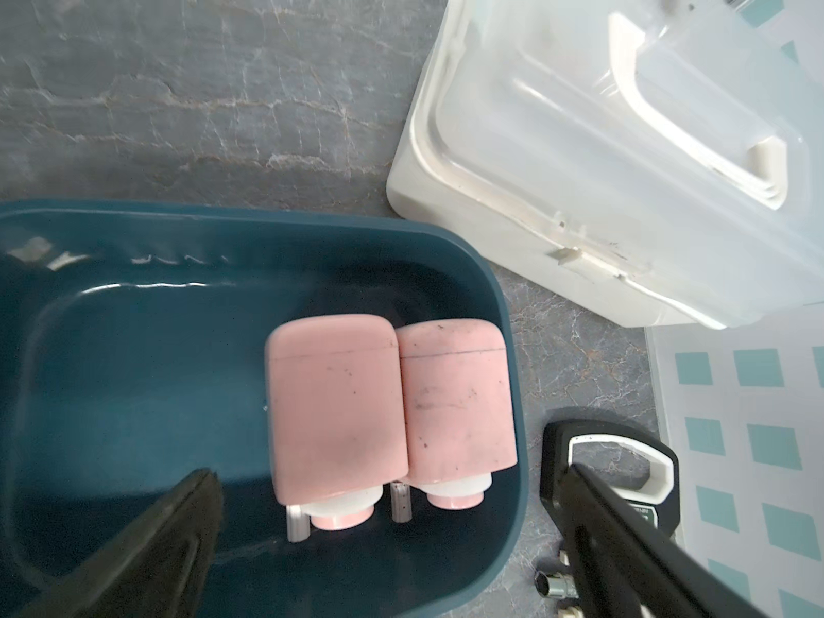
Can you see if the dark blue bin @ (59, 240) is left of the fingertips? Yes
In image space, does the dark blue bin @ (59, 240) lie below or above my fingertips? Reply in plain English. The dark blue bin @ (59, 240) appears above the fingertips in the picture.
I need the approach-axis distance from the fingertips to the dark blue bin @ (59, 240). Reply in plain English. For the fingertips to be even with the dark blue bin @ (59, 240), the arm must advance 73 mm.
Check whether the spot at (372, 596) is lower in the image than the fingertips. Yes.
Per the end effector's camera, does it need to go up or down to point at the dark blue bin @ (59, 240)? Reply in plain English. In the camera picture, the jaws need to travel toward the dark blue bin @ (59, 240) by going up.
